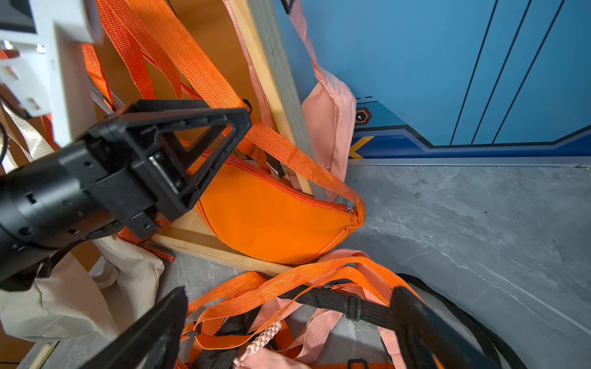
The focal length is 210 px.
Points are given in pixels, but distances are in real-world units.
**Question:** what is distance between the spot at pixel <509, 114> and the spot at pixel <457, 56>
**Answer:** roughly 6 in

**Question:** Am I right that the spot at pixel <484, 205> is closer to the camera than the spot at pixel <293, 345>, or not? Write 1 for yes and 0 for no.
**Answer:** 0

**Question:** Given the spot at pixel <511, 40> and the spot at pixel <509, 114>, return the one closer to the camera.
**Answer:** the spot at pixel <511, 40>

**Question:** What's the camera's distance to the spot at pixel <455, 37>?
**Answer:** roughly 13 in

